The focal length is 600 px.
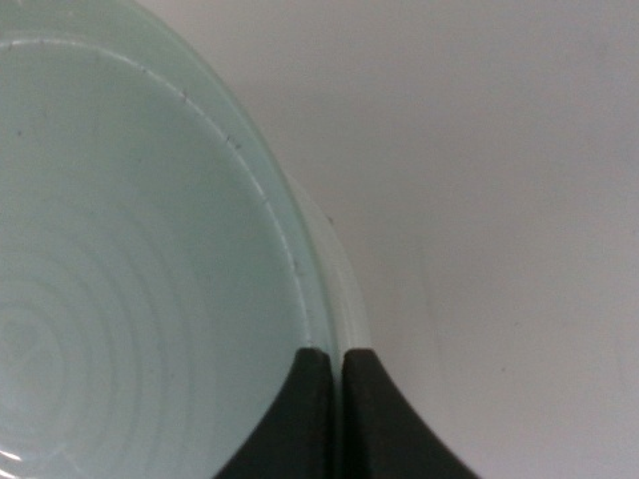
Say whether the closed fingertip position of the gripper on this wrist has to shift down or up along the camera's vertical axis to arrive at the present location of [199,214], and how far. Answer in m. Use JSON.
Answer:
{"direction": "up", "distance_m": 0.037}

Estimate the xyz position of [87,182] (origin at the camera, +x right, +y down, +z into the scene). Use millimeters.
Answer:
(-54, -13, 139)

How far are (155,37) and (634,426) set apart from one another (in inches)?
8.33

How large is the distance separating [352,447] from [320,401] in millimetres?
10

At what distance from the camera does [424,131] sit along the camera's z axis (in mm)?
205

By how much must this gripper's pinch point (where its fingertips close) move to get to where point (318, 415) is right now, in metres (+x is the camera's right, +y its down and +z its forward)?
(-0.003, -0.005, -0.029)

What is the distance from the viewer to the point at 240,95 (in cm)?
22.4

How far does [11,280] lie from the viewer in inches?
5.75

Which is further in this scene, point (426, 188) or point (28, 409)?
point (426, 188)

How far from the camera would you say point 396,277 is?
0.205 meters

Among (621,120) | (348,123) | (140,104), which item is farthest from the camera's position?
(348,123)

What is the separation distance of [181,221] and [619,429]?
14.4cm

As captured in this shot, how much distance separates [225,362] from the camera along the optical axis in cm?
13.5

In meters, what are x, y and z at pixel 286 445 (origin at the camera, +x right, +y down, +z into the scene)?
(-0.004, 0.028, 0.081)

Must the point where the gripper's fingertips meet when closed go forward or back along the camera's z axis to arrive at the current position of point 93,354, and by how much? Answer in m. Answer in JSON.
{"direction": "forward", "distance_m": 0.023}

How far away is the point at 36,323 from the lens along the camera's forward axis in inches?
5.72

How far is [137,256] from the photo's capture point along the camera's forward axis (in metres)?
0.137

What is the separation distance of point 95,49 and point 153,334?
67 mm

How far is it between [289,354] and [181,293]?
0.028 metres

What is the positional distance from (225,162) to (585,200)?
0.117m

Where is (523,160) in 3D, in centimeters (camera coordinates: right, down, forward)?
(6.5, -2.5, 19.5)

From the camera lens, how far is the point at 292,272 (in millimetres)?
201

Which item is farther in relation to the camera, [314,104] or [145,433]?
[314,104]

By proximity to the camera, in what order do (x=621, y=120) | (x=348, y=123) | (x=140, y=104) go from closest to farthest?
(x=140, y=104)
(x=621, y=120)
(x=348, y=123)

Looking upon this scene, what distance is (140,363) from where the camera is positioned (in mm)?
139

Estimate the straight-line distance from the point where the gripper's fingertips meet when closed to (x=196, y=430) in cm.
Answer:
3.8

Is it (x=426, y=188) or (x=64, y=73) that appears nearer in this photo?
(x=64, y=73)
